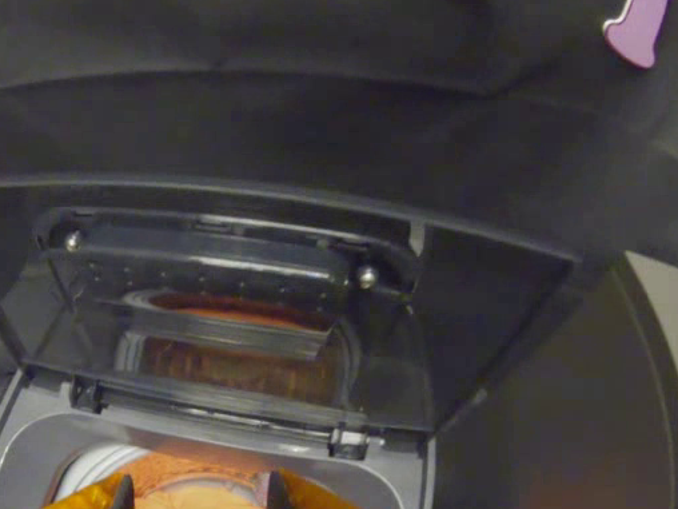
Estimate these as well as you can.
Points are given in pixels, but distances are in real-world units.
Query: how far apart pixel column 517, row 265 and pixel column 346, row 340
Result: Best guess: 10.3 centimeters.
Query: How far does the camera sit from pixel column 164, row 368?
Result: 26.4 centimeters, roughly.
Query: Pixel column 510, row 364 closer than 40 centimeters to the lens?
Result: Yes
